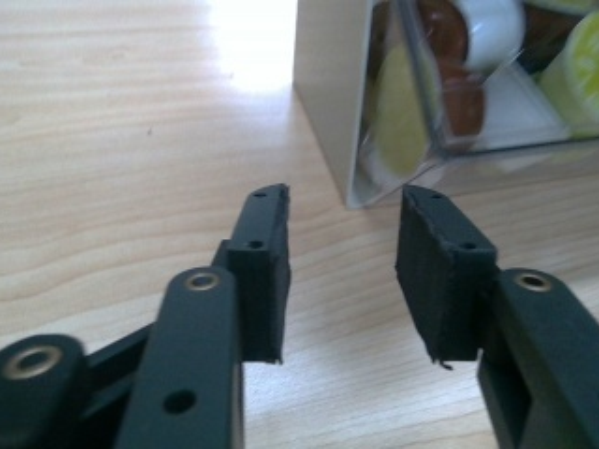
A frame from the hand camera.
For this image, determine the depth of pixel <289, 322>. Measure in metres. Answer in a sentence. It's roughly 0.183 m from the lens.
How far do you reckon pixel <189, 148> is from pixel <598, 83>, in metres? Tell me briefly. 0.206 m or so.
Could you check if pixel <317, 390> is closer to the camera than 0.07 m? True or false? false
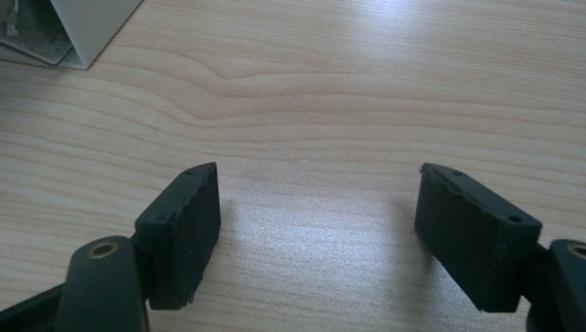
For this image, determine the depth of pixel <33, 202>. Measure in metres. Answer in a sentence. It's roughly 0.112 m from the lens.
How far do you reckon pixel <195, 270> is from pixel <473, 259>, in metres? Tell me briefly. 0.065 m or so.
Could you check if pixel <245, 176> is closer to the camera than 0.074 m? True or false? false
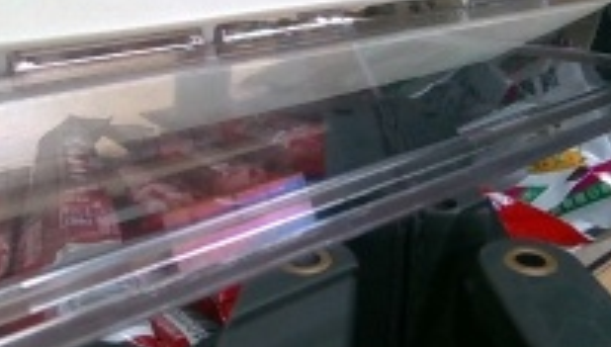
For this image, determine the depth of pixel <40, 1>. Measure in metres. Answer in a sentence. It's roughly 0.134 m from the lens.
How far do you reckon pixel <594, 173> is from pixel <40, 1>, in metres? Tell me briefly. 0.182 m or so.
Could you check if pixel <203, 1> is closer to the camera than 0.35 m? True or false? true
